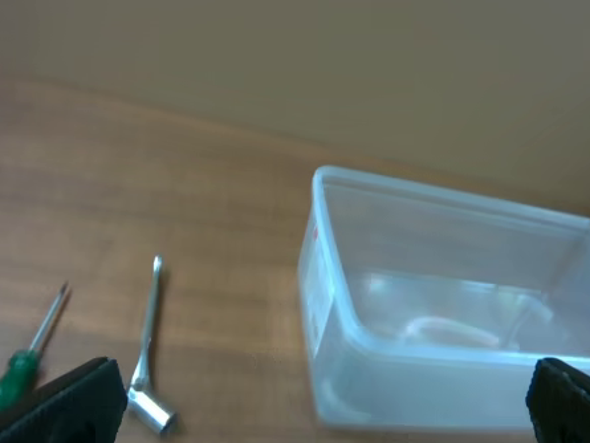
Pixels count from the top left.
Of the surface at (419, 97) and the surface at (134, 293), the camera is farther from the surface at (419, 97).
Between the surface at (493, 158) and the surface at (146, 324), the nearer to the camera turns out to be the surface at (146, 324).
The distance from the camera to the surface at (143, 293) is 338 millimetres.
